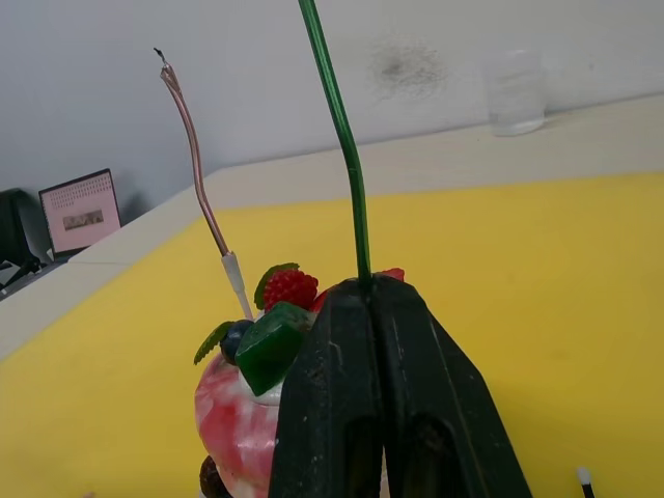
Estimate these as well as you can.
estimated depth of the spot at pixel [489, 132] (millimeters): 573
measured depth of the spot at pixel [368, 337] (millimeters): 70
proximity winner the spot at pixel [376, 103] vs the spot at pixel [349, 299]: spot at pixel [349, 299]
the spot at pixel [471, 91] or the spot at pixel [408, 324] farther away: spot at pixel [471, 91]
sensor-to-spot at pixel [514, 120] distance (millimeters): 525
